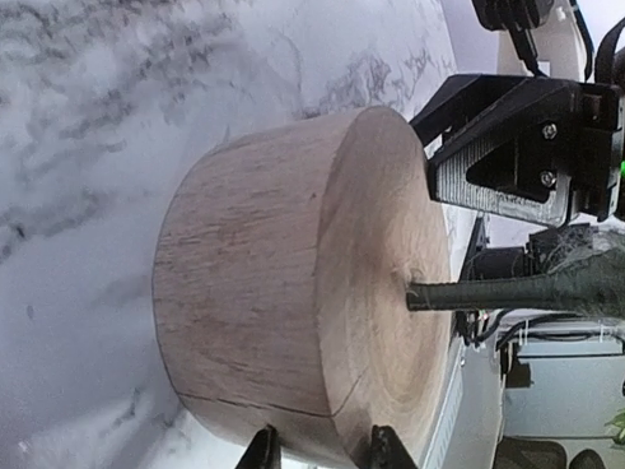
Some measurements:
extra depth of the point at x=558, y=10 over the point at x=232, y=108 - 31 mm
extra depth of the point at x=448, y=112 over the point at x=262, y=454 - 106 mm
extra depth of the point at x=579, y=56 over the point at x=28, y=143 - 100 mm
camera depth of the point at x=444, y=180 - 147 mm
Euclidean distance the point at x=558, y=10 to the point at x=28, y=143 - 219 mm
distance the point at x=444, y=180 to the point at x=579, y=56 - 116 mm
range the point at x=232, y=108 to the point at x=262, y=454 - 102 mm
